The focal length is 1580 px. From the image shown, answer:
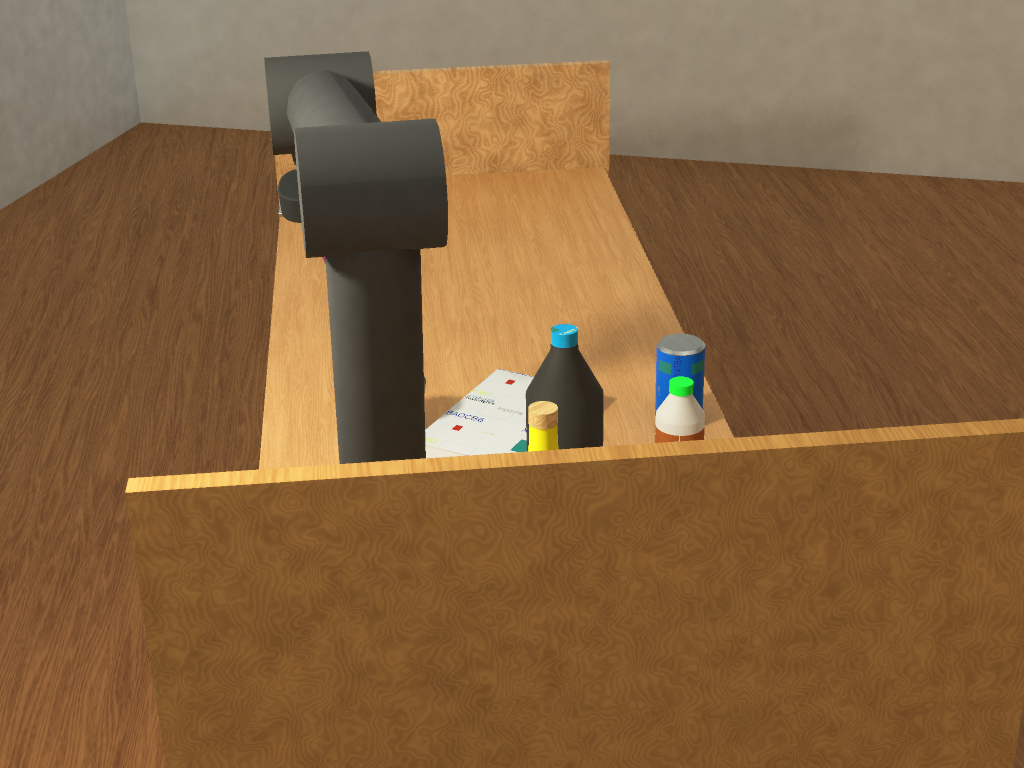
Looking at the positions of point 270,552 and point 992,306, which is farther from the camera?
point 992,306

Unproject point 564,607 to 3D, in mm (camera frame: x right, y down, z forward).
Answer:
(39, 164, 1160)

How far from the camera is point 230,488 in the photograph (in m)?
1.087

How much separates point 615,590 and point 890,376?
2.778m

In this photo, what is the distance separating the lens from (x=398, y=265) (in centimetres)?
131.1

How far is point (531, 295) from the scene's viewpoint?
2.614 m

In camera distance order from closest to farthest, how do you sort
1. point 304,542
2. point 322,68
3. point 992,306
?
point 304,542 < point 322,68 < point 992,306

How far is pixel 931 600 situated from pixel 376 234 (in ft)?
1.701

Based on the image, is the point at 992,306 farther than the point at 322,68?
Yes

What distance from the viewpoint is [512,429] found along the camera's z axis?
84.37 inches

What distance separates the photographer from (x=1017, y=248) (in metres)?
4.520

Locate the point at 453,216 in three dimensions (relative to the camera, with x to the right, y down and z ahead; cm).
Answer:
(-11.0, -31.4, 295.6)

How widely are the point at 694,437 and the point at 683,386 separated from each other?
6.8 centimetres

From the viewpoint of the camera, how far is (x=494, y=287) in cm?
264.8

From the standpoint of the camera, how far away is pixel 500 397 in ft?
7.314

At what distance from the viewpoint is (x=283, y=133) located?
1.720 meters

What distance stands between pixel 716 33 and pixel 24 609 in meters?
3.045

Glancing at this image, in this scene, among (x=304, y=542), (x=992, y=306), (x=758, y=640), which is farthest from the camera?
(x=992, y=306)

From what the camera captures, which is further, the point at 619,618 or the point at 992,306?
the point at 992,306

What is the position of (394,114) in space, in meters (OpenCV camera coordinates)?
(-0.231, -0.530, 3.101)

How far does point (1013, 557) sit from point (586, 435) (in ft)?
2.142

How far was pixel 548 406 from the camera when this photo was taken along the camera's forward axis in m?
1.600

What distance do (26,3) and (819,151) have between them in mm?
2587
